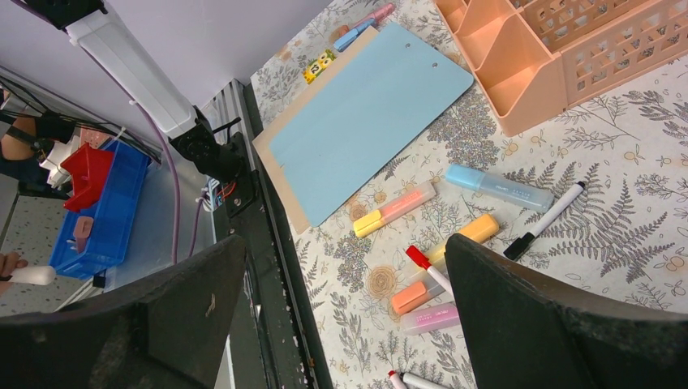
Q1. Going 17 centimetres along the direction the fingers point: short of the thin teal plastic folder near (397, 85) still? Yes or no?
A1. yes

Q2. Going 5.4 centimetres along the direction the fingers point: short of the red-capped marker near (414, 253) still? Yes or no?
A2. yes

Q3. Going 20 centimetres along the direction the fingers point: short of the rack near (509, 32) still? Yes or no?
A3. yes

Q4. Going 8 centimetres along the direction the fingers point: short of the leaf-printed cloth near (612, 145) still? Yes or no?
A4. yes

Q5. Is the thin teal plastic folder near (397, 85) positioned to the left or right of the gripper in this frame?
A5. Right for the thin teal plastic folder near (397, 85).

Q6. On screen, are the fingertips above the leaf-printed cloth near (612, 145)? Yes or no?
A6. No.

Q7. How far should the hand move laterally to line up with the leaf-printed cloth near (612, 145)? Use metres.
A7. 0.268 metres to the right, approximately.

